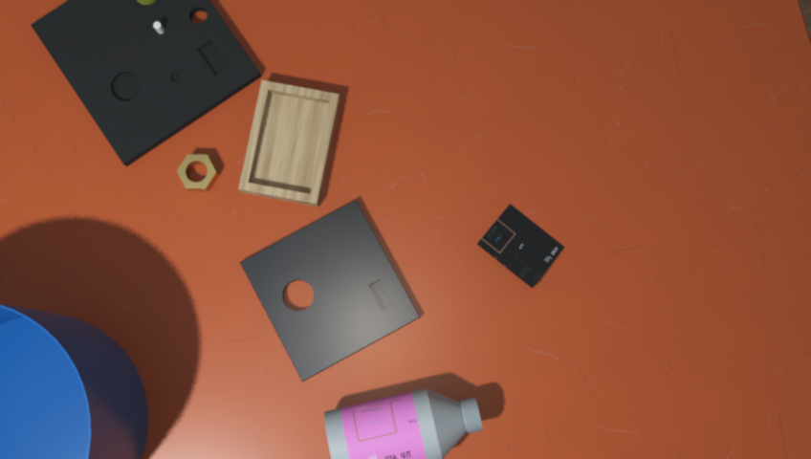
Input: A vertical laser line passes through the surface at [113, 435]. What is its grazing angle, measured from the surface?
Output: ~0°
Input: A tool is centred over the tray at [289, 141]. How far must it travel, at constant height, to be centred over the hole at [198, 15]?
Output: ~15.3 centimetres
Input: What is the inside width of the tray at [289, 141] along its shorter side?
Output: ~5.8 centimetres
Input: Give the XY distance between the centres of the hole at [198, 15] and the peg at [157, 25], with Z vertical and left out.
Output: ~3.8 centimetres
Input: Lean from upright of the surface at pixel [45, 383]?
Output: ~90°
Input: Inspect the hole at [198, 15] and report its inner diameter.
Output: ~1.7 centimetres
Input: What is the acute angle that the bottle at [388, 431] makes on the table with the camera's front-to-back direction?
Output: ~82°
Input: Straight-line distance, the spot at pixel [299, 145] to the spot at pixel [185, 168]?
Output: ~10.8 centimetres
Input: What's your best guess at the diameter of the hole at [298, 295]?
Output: ~2.9 centimetres
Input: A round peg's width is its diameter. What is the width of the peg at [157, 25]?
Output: ~0.7 centimetres
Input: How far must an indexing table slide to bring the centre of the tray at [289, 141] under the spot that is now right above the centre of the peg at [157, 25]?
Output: ~16.6 centimetres
